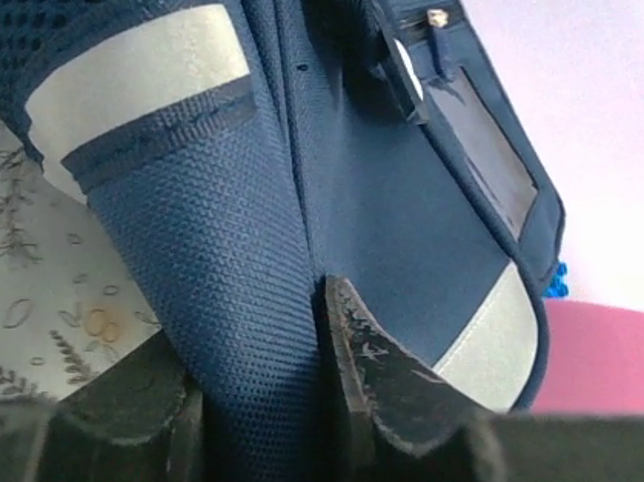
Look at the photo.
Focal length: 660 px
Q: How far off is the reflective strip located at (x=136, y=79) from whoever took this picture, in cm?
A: 9.9 cm
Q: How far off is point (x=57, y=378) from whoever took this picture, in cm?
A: 19.5 cm
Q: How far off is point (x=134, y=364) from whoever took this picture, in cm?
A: 9.2 cm
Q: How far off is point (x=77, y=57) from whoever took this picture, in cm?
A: 9.9 cm
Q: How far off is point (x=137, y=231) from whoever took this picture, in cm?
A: 10.2 cm
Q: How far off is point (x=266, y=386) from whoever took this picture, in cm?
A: 10.3 cm
